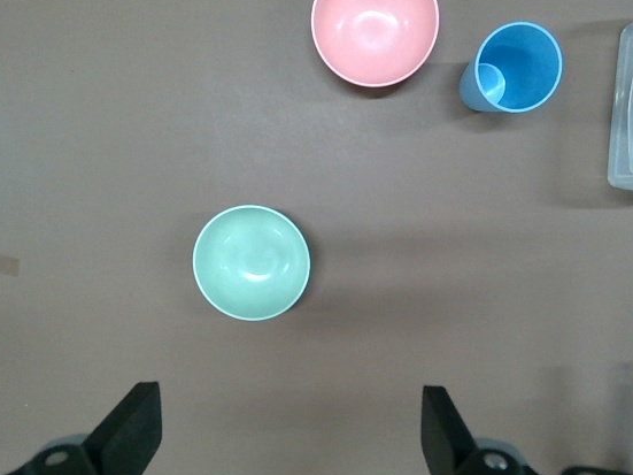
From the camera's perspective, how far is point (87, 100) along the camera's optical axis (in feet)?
1.776

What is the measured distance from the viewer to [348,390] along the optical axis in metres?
0.587

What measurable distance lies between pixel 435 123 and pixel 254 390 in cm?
41.3

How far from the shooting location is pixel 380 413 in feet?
1.935

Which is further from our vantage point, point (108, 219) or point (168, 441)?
point (168, 441)

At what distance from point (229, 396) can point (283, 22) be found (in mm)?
477

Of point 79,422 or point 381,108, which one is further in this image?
point 79,422

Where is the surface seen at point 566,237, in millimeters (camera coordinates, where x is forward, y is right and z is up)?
(545, 312, 0)

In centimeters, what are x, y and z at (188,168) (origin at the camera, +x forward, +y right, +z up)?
(55.1, -15.7, 8.5)

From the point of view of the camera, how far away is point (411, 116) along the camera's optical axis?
1.739 ft

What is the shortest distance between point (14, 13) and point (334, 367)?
0.584 metres

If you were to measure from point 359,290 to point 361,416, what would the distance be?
174 mm

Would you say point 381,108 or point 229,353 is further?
point 229,353

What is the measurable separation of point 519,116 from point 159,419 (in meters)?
0.520

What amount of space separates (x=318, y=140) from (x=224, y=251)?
0.178 metres

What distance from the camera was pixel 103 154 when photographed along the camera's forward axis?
0.551 m

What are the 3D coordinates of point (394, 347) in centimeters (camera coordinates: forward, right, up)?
(57.6, 10.1, -14.3)

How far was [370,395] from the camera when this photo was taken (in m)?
0.587

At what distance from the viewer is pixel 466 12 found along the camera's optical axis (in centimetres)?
50.9

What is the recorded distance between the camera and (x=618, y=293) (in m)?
0.553

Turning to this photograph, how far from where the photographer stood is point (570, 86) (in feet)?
1.697
